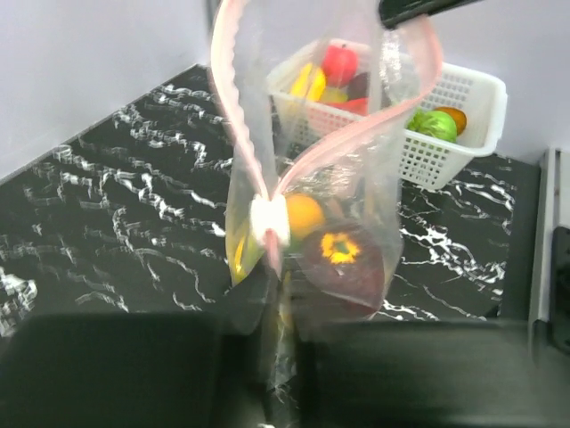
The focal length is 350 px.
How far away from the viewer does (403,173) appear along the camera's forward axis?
1.787 feet

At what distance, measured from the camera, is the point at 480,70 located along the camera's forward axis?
606 millimetres

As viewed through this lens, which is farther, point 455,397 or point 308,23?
point 308,23

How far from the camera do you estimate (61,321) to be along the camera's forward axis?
0.113 ft

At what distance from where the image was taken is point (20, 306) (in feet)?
1.277

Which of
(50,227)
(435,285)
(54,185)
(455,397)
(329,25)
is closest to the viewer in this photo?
(455,397)

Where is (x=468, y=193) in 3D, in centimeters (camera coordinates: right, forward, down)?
(28.6, 54.3, -3.8)

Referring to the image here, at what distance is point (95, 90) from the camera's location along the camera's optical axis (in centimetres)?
61.2

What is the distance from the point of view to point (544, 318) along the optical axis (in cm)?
39.9

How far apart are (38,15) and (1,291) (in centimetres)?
38.5

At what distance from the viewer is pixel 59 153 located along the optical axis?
1.875 ft

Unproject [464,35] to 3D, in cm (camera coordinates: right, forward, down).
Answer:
(30.3, 58.5, -31.0)

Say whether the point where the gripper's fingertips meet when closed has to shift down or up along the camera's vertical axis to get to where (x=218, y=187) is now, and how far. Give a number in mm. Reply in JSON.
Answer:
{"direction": "up", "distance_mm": 64}

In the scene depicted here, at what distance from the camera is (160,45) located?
27.57 inches

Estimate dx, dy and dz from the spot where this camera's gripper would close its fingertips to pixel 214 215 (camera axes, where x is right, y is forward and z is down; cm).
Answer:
(-10.0, 34.3, -2.2)

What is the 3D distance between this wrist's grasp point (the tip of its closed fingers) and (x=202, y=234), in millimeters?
337

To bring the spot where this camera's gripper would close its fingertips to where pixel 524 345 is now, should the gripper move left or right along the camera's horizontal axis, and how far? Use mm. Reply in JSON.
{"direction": "right", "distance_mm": 26}

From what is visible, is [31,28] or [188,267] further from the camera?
[31,28]

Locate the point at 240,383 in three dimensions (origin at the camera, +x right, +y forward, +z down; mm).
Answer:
(-8, 64, 31)

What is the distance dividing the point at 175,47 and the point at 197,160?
0.329 m

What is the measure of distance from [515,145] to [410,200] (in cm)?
30.3

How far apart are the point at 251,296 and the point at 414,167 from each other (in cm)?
47.7

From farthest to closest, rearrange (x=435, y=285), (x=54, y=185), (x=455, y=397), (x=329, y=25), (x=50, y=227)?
(x=329, y=25) → (x=54, y=185) → (x=50, y=227) → (x=435, y=285) → (x=455, y=397)

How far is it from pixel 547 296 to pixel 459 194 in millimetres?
185

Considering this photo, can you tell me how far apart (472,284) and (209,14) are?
75.5 centimetres

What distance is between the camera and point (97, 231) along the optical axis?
1.530ft

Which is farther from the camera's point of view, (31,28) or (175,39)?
(175,39)
